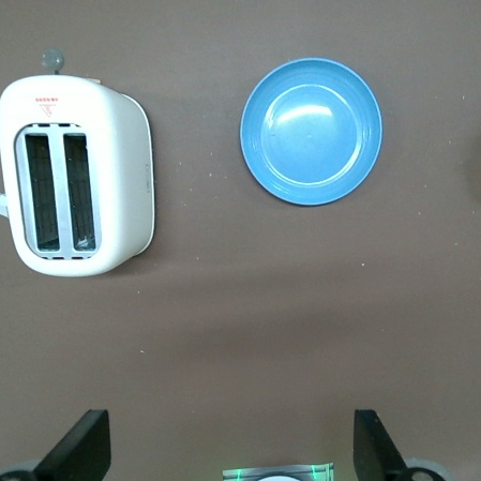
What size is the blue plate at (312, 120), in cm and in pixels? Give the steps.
Actual size: about 19.7 cm
Edges: (260, 182), (363, 79)
Apparent size = sqrt((363 - 260)^2 + (182 - 79)^2) = 146 px
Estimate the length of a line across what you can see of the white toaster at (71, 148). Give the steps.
Actual size: about 21.8 cm
Edges: (71, 76), (71, 275)
Apparent size = 275 - 76 = 199 px
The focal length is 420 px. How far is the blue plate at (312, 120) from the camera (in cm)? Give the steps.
Distance from the camera = focal length * actual size / apparent size = 420 * 19.7 / 146 = 56.7 cm
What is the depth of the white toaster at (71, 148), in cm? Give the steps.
Distance from the camera = focal length * actual size / apparent size = 420 * 21.8 / 199 = 46.0 cm
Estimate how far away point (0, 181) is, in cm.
61.1
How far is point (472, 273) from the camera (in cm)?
65.3
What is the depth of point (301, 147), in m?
0.600
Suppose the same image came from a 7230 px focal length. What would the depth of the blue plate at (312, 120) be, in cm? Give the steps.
Distance from the camera = focal length * actual size / apparent size = 7230 * 19.7 / 146 = 975.6 cm
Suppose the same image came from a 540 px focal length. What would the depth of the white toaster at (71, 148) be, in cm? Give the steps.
Distance from the camera = focal length * actual size / apparent size = 540 * 21.8 / 199 = 59.2 cm
